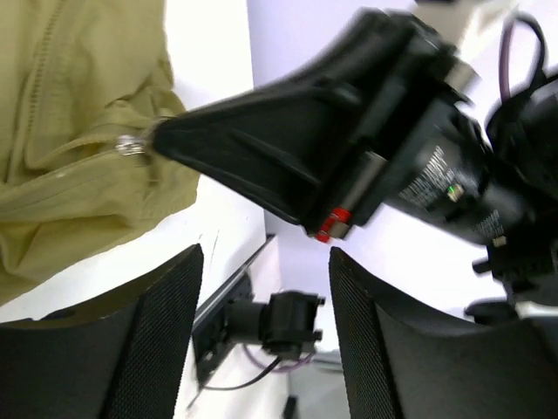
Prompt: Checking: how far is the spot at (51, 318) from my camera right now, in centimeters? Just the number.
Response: 7.2

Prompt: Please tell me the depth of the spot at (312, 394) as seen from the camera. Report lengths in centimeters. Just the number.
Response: 95.8

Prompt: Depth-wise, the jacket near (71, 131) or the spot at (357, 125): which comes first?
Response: spot at (357, 125)

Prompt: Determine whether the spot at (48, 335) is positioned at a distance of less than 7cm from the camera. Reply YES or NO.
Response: YES

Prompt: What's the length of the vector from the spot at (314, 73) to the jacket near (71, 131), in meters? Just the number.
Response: 0.178

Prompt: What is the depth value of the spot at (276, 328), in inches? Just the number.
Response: 18.2

